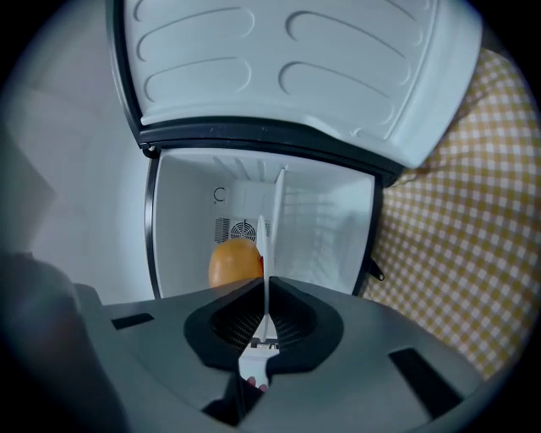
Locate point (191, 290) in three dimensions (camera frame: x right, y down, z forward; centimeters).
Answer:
(-23.9, 22.9, 31.7)

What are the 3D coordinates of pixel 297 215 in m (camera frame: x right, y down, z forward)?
(0.090, 0.002, 0.410)

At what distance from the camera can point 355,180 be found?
0.233 m

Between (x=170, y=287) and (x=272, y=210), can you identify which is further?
(x=272, y=210)

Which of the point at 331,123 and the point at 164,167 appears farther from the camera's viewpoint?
the point at 164,167

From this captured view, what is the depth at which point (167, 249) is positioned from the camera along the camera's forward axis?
0.237 metres

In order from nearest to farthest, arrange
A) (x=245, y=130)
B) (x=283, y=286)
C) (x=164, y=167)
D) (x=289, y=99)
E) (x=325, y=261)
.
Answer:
(x=283, y=286), (x=289, y=99), (x=245, y=130), (x=164, y=167), (x=325, y=261)

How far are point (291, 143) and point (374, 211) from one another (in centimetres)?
20.6

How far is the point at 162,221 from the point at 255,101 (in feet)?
0.889

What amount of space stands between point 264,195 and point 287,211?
92mm

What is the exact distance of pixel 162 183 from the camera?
207mm

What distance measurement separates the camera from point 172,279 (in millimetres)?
245

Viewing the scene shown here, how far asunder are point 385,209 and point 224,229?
44.5 cm

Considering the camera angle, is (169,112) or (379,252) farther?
(379,252)

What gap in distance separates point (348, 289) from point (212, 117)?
0.389m

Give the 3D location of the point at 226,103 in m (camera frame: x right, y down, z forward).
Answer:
(-0.051, -0.131, 0.118)

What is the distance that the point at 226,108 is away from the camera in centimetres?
12.2

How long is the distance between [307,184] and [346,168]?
135mm

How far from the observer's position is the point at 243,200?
407mm

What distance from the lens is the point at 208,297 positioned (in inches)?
2.63

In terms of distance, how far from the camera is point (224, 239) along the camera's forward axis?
0.416 meters

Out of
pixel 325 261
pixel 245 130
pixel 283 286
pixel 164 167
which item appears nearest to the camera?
pixel 283 286

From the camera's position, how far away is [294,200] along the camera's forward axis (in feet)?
1.332
